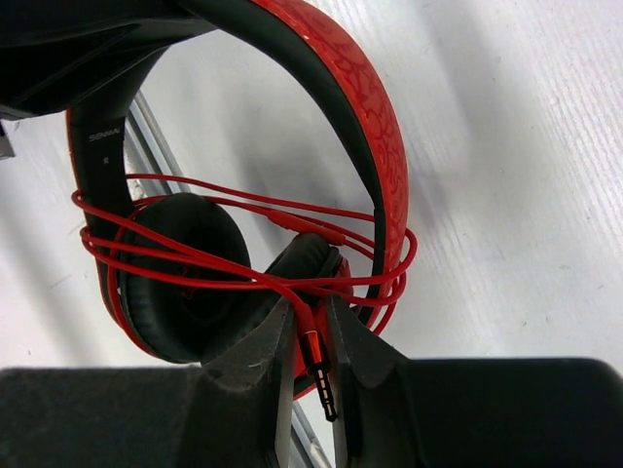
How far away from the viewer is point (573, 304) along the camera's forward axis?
0.212 m

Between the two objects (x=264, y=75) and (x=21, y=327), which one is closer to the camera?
(x=264, y=75)

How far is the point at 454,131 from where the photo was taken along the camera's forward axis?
21.3 cm

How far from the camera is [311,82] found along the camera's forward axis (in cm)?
13.0

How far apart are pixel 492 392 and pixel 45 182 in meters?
0.481

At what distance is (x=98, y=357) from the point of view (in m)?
0.464

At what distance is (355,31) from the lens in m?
0.221

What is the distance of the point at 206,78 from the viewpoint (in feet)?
0.903

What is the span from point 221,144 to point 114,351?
0.302 meters

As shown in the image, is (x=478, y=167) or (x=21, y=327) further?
(x=21, y=327)

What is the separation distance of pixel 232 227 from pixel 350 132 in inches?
4.93

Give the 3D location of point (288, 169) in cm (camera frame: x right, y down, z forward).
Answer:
(-1.9, -4.7, 26.8)

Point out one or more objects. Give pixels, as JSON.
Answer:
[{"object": "red cable", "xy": [242, 280]}, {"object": "plug", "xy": [321, 378]}]

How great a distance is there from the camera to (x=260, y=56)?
252 mm

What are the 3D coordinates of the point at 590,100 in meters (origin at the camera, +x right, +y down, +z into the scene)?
(0.132, -0.065, 0.182)

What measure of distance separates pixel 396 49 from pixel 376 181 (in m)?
0.119

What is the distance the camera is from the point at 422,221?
9.31 inches

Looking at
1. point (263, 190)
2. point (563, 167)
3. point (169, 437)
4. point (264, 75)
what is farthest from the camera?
point (263, 190)
